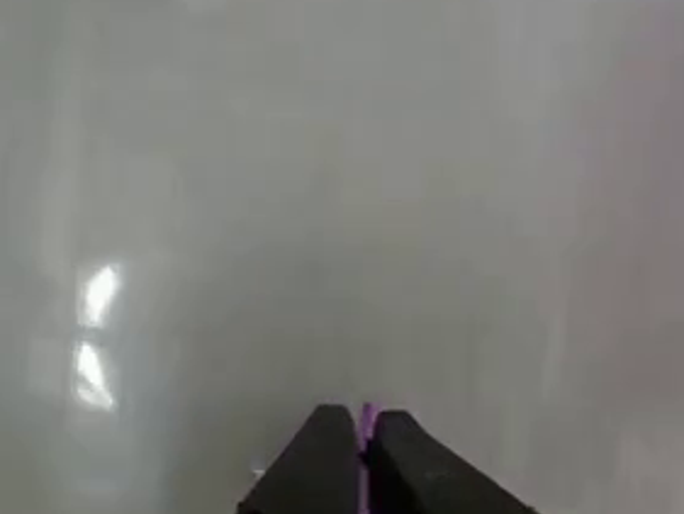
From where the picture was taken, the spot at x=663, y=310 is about 5.1 inches away.
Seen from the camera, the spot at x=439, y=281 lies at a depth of 4.9 inches.
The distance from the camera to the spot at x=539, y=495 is 4.9 inches.
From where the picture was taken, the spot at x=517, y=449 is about 4.9 inches away.
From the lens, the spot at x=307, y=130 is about 4.9 inches away.
